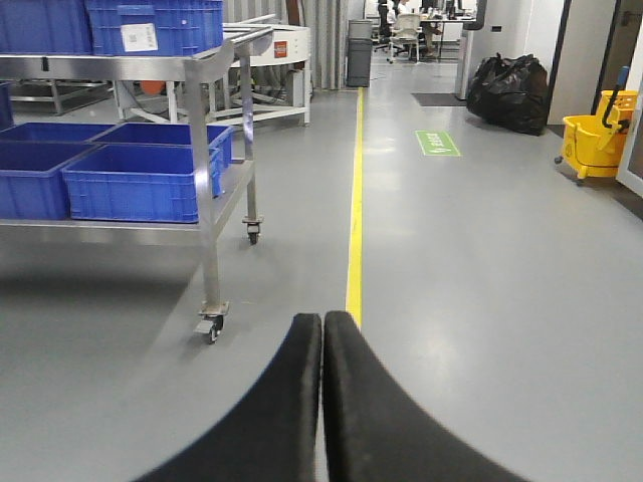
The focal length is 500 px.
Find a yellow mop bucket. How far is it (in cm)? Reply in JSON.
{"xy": [592, 147], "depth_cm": 292.8}
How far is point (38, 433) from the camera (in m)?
1.296
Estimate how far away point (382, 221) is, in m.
2.553
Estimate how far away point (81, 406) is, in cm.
138.4
